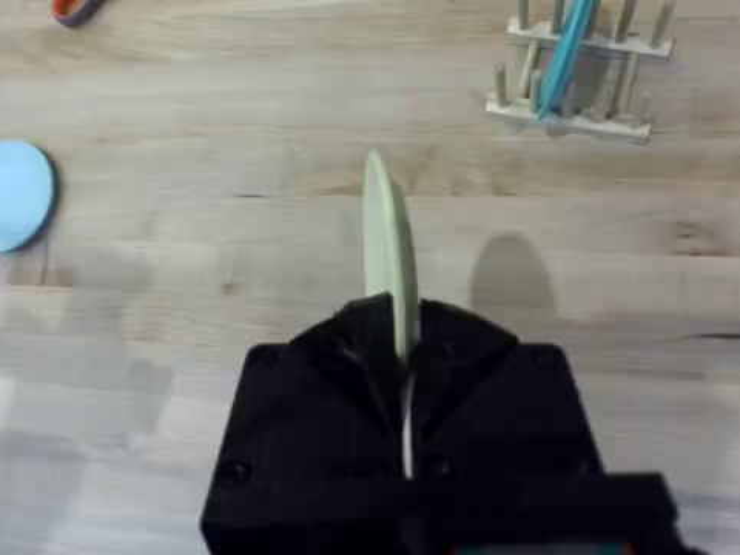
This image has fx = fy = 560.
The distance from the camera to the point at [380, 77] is 19.5 in.
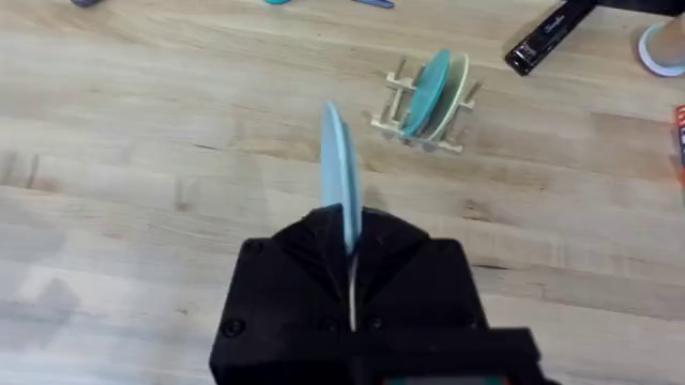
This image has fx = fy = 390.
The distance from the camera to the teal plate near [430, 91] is 17.6 in.
